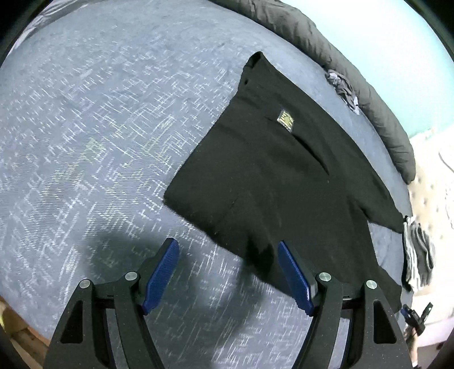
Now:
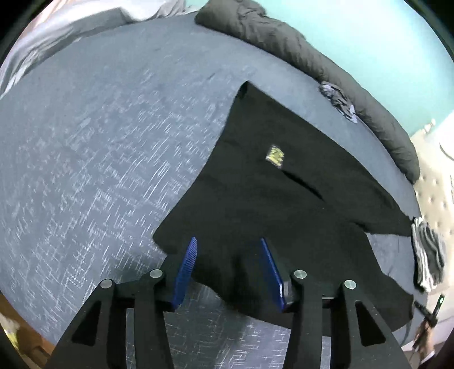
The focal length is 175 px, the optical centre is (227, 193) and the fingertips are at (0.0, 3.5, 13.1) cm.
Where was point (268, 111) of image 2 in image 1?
[278, 82]
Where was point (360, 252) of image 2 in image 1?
[359, 234]
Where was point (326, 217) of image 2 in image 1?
[330, 191]
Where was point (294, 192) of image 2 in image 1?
[302, 157]
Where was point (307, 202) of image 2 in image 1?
[313, 170]
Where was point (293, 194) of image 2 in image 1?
[301, 159]
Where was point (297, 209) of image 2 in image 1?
[304, 175]
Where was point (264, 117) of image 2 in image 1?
[275, 85]
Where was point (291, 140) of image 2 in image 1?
[300, 110]
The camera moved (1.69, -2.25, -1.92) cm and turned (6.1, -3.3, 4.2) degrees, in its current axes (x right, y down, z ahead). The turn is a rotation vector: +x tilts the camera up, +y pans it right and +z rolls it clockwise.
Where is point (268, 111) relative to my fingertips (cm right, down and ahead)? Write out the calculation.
Same point in image 1: (278, 82)
Lens distortion: too large to triangulate
Estimated depth ≈ 29.2 cm
Right of the camera ≈ 7.6 cm
Down from the camera ≈ -15.1 cm
Offset = (right, down, depth) − fingertips = (7.6, -15.1, 29.2) − (0.0, 3.5, 13.1) = (7.6, -18.6, 16.1) cm
Would the fingertips close on that exact spot? no
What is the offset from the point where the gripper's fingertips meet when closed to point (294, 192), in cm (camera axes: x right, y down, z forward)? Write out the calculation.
Same point in image 1: (302, 157)
Lens distortion: too large to triangulate
Estimated depth ≈ 22.9 cm
Right of the camera ≈ 9.2 cm
Down from the camera ≈ -0.2 cm
Offset = (right, down, depth) − fingertips = (9.2, -0.2, 22.9) − (0.0, 3.5, 13.1) = (9.2, -3.7, 9.8) cm
Would the fingertips close on that exact spot? no
